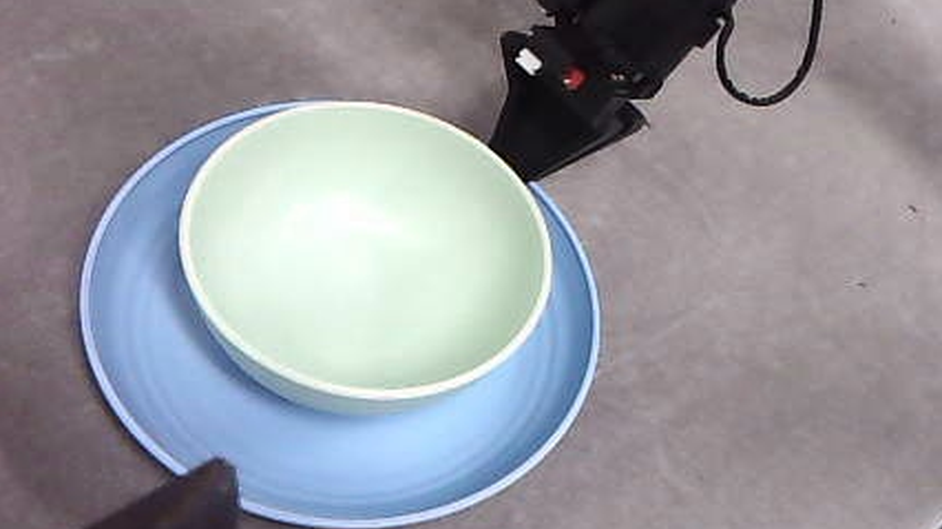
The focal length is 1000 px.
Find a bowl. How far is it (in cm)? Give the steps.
Location: (368, 255)
Edges: (200, 308), (532, 197)
Apparent size = √((532 − 200)² + (308 − 197)²) = 350 px
Real size ≈ 14.0 cm
Depth = focal length × real size ÷ apparent size = 1000 × 14.0 ÷ 350 = 40.0 cm
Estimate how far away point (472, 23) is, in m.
0.58
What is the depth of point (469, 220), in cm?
44.1
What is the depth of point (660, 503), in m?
0.42
